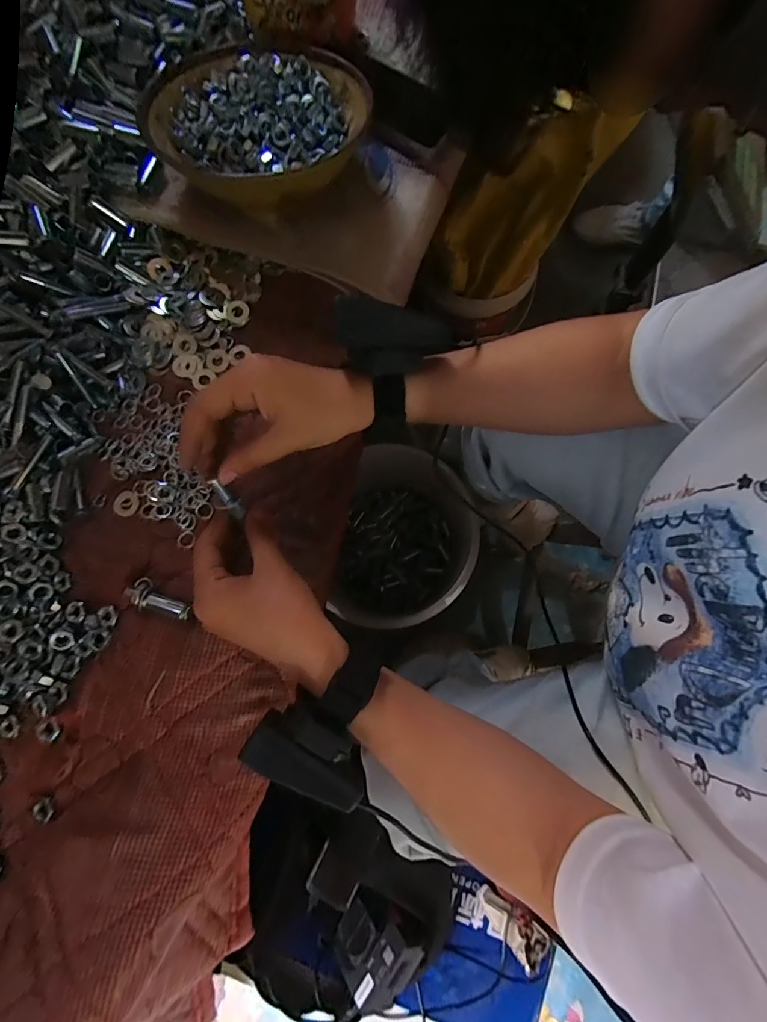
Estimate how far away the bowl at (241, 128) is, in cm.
39.1
